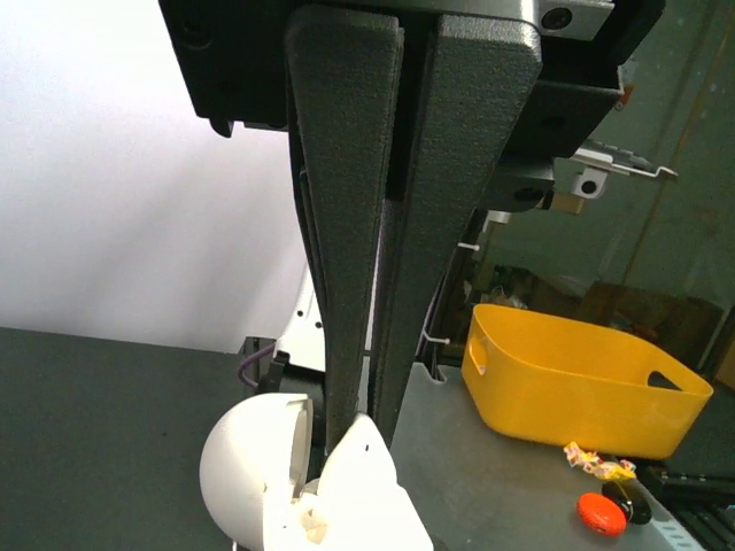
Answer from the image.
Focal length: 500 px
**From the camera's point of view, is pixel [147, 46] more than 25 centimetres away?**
Yes.

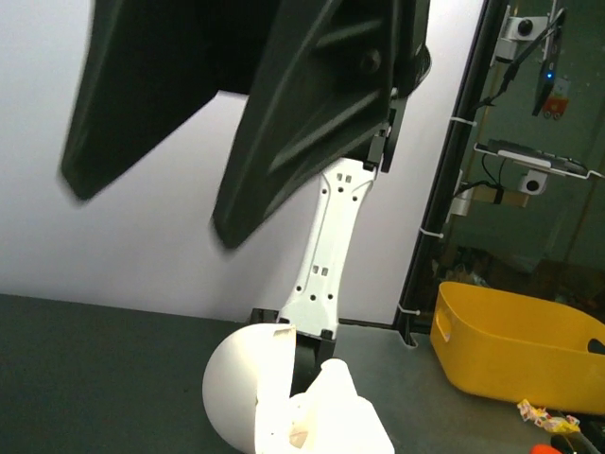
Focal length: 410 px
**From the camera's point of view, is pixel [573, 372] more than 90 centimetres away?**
No.

